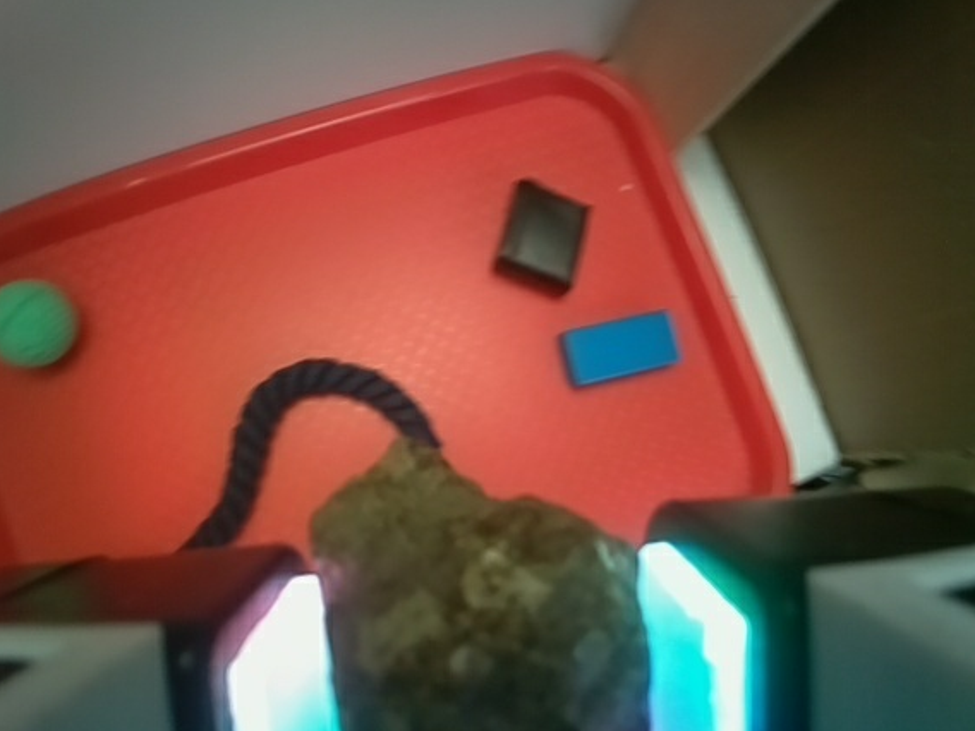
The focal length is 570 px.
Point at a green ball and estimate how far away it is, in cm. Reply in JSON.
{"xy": [30, 325], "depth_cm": 24.7}
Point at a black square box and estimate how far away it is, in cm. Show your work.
Position in the image: (541, 239)
Endpoints: (530, 277), (557, 194)
Apparent size = √((557 - 530)² + (277 - 194)²) = 87 px
Real size ≈ 4.5 cm
Depth = focal length × real size / apparent size = 570 × 4.5 / 87 = 29.5 cm
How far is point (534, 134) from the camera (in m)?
0.310
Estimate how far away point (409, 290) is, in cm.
29.3
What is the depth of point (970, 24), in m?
0.176
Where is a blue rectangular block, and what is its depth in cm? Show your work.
Position in the image: (618, 349)
Endpoints: (566, 361), (675, 337)
Apparent size = √((675 - 566)² + (361 - 337)²) = 112 px
Real size ≈ 6.1 cm
Depth = focal length × real size / apparent size = 570 × 6.1 / 112 = 31.0 cm
